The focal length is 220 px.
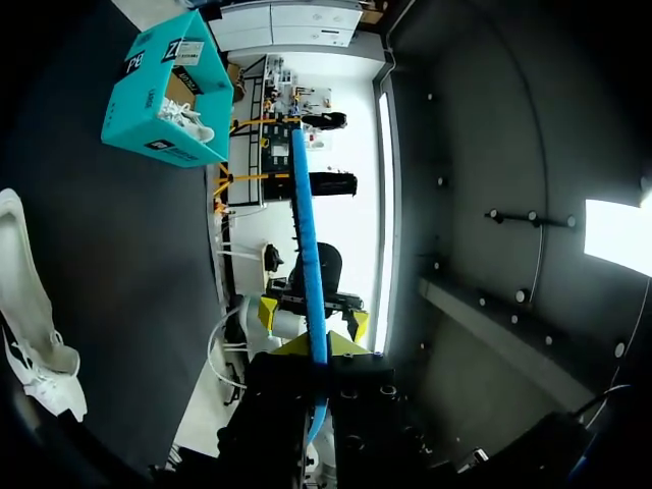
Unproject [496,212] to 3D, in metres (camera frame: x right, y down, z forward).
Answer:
(1.726, -0.374, 1.614)

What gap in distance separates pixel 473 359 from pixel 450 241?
1.692m

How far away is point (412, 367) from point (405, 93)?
16.147 feet

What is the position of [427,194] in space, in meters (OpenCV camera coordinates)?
(1.583, -0.853, 2.945)

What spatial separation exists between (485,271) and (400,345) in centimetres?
207.8

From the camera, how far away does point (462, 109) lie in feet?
6.461

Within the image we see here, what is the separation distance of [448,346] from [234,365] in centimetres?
337.9

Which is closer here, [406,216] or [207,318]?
[207,318]

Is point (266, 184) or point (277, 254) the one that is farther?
point (277, 254)

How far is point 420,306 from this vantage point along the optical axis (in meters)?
3.259

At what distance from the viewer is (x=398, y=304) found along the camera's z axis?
127.87 inches

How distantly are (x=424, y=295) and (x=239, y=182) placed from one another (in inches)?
127.64

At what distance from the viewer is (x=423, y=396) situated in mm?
3054

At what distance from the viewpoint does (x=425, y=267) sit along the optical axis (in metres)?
3.149

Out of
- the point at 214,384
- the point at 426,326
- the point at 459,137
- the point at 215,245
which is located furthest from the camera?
the point at 426,326

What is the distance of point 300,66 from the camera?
2.493 m

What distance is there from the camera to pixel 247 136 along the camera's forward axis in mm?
2823

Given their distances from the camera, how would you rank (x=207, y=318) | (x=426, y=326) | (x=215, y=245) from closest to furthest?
(x=207, y=318)
(x=215, y=245)
(x=426, y=326)

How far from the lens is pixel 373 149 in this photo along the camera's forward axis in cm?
318.0

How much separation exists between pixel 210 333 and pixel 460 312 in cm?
251.5

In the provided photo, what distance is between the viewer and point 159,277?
0.435 metres

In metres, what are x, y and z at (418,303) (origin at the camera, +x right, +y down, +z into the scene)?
(1.563, 0.881, 3.250)

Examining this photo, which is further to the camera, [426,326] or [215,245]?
[426,326]
